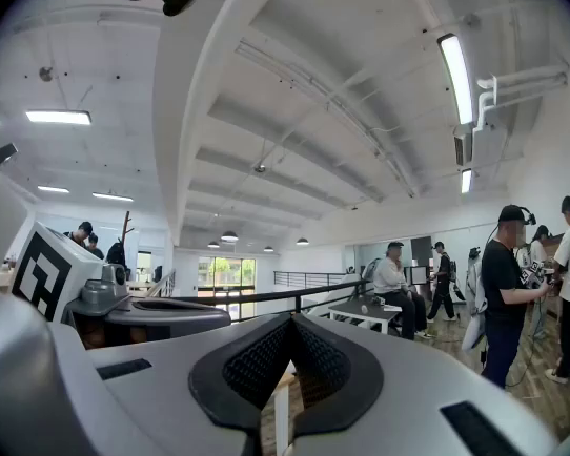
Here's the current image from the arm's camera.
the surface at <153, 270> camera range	5.32m
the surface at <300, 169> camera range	3.85m
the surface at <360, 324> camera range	2.65m
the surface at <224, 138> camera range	2.80m
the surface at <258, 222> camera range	6.97m
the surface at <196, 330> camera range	0.10m
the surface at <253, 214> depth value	6.02m
